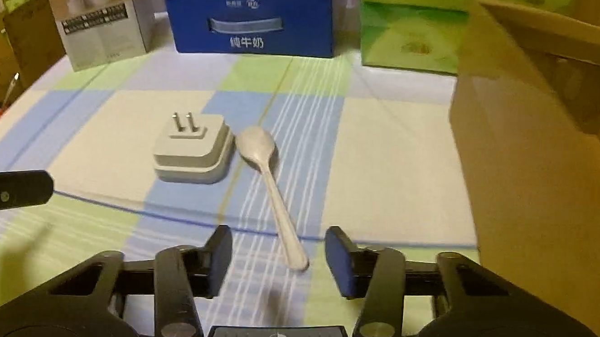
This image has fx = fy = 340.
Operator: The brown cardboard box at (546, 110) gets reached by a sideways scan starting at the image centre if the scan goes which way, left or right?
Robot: Right
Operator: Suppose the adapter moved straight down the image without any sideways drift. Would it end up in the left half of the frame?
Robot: Yes
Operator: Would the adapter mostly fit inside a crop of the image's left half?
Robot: Yes
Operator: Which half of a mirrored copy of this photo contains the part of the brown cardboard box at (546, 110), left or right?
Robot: Left
